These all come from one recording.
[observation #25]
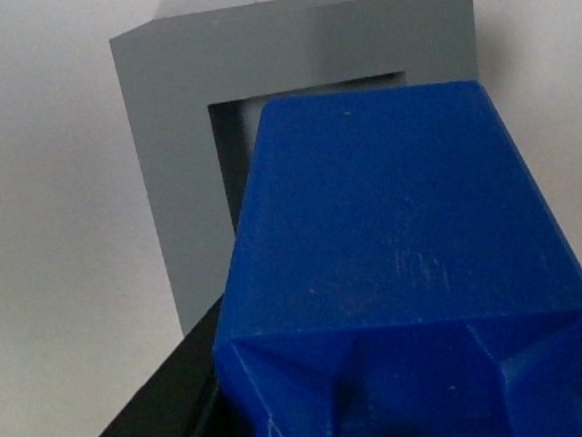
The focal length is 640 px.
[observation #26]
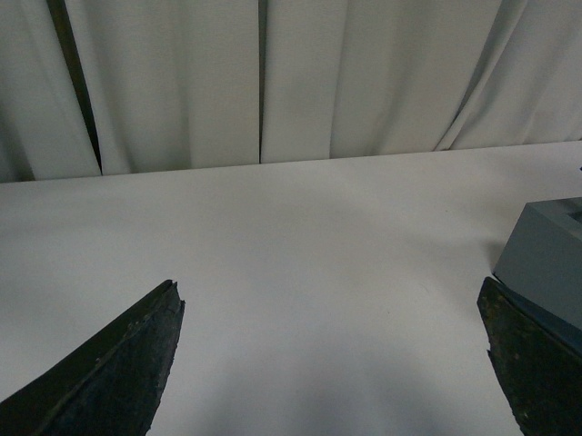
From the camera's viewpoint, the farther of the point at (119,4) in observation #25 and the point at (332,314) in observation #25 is the point at (119,4) in observation #25.
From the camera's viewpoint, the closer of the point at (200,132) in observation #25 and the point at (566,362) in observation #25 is the point at (566,362) in observation #25.
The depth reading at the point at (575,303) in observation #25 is 70 millimetres.
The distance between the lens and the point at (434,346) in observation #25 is 71 millimetres.
